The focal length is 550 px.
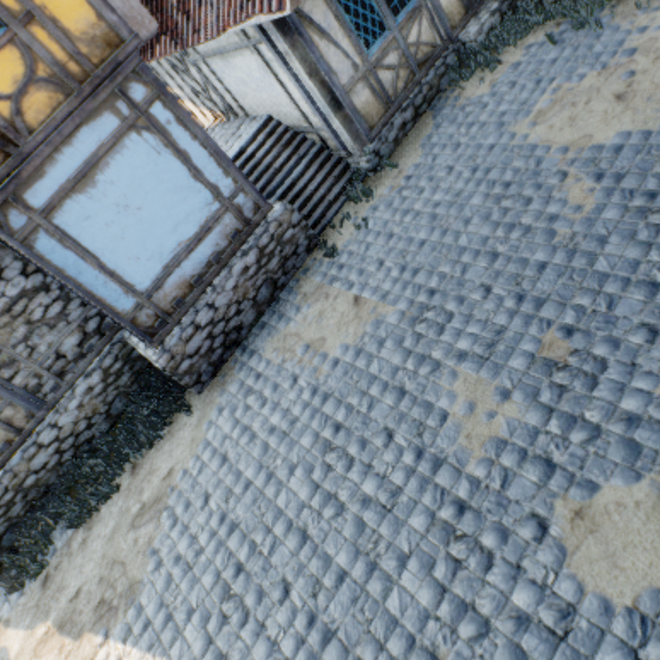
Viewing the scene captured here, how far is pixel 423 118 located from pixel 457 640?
8.54 metres

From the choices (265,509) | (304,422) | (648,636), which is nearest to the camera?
(648,636)

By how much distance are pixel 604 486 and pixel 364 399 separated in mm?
2983

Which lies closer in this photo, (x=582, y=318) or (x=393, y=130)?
(x=582, y=318)

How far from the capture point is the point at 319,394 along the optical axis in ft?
24.4

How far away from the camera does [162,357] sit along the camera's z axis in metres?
8.49

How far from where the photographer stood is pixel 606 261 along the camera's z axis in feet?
19.8

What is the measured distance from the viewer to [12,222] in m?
7.04

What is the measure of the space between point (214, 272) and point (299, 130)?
11.4 ft

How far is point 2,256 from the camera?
844 centimetres

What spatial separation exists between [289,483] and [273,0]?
6198 millimetres

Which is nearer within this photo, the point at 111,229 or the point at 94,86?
the point at 94,86

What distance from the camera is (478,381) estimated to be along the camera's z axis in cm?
610

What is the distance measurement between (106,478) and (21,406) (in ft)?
6.09

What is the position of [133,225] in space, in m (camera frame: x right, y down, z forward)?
(-2.82, -1.51, 7.94)

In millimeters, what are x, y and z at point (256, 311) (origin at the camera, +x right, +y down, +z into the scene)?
(-1218, -328, 9221)

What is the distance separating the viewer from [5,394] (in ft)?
29.4

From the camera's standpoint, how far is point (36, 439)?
30.5 feet

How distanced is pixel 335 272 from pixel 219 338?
2171 mm

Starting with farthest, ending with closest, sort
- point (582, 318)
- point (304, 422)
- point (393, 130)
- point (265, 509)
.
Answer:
point (393, 130) → point (304, 422) → point (265, 509) → point (582, 318)

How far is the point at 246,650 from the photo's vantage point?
19.3 feet

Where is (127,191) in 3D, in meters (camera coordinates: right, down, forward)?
(-2.85, -1.96, 7.76)

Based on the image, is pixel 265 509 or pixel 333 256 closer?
pixel 265 509
